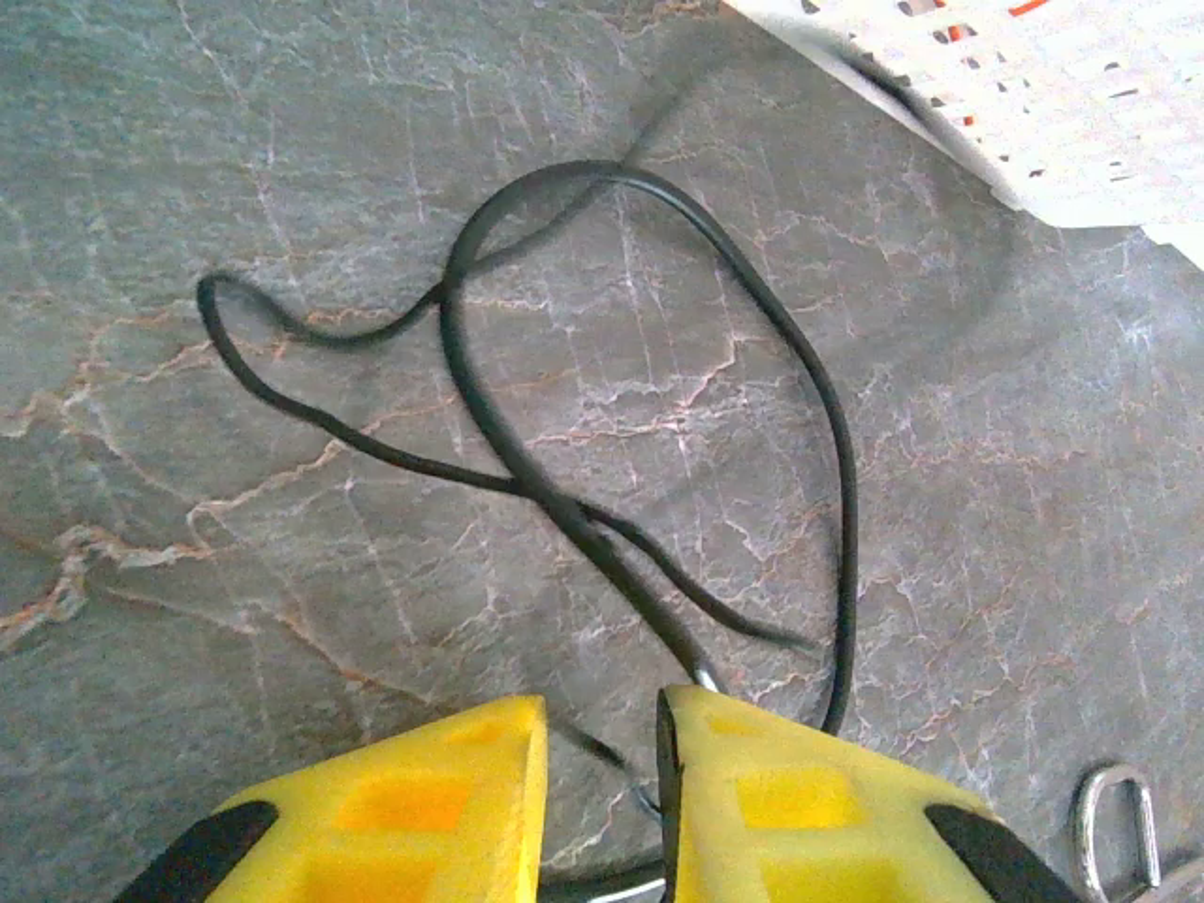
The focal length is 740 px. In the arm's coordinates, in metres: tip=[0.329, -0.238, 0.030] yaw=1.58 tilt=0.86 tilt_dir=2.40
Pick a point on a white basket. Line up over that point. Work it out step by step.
White basket: pixel (1077, 95)
Going straight down, the gripper lands at: (530, 706)
Gap right in the picture ~ 0.091 m
Gap up in the picture ~ 0.106 m
Picture right, in the arm's axes = (cos(yaw), sin(yaw)) = (cos(1.58), sin(1.58)) = (-0.009, 1.000)
Picture up, in the arm's axes = (-sin(yaw), cos(yaw)) = (-1.000, -0.009)
Move = gap right * picture right + gap up * picture up = 0.091 * (-0.009, 1.000) + 0.106 * (-1.000, -0.009) = (-0.107, 0.090) m
Goal = tip + move = (0.329, -0.238) + (-0.107, 0.090) = (0.222, -0.148) m
Length of the move = sqrt((-0.107)**2 + 0.090**2) = 0.140 m
Already lined up (within 0.02 m)? 0.140 >= 0.02, so no
